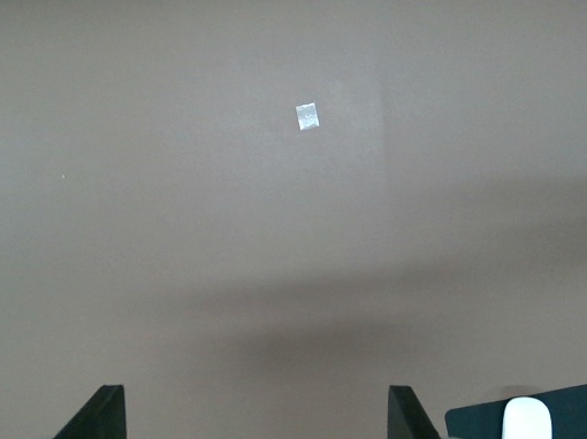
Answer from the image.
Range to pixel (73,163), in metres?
Somewhere near 0.580 metres.

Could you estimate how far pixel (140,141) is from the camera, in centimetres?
The depth is 57.4 centimetres.

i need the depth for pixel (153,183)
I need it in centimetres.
About 57.7 centimetres from the camera.

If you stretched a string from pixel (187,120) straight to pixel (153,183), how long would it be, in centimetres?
I'd say 9.2 centimetres.

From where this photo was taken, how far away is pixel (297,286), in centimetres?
That's 57.8 centimetres.

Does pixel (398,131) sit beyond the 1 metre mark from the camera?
no

